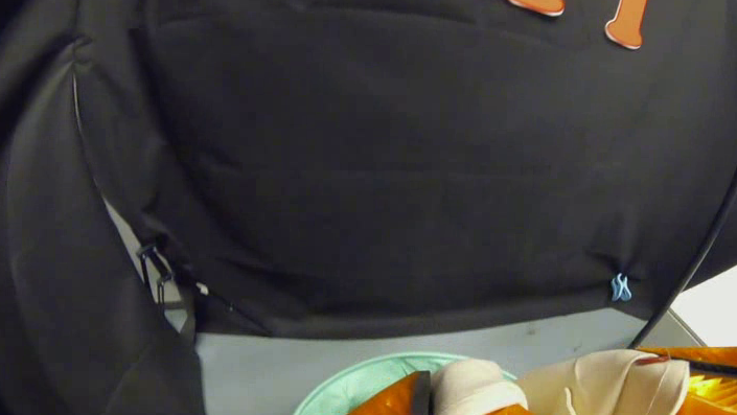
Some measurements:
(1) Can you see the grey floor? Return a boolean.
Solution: True
